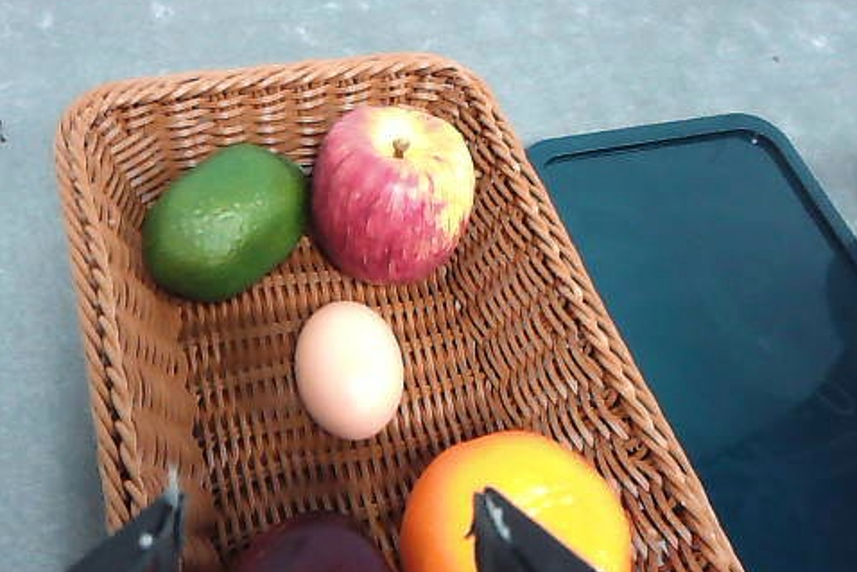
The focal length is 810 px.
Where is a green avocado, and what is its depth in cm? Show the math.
Location: (228, 221)
Opposite edges: (153, 277), (298, 169)
Size in pixels = sqrt((298 - 153)^2 + (277 - 169)^2) = 181 px
Physical size ≈ 7.8 cm
Depth = focal length * physical size / size in pixels = 810 * 7.8 / 181 = 34.9 cm
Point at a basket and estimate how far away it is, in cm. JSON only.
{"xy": [506, 334], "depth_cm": 35.5}
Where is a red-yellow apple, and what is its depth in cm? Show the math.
Location: (395, 178)
Opposite edges: (393, 106), (393, 282)
Size in pixels = 282 - 106 = 176 px
Physical size ≈ 7.6 cm
Depth = focal length * physical size / size in pixels = 810 * 7.6 / 176 = 35.0 cm
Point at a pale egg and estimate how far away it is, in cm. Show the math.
Location: (346, 357)
Opposite edges: (348, 302), (348, 438)
Size in pixels = 438 - 302 = 136 px
Physical size ≈ 5.5 cm
Depth = focal length * physical size / size in pixels = 810 * 5.5 / 136 = 32.8 cm
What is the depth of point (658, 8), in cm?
53.4
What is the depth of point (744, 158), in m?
0.461
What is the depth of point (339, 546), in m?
0.258
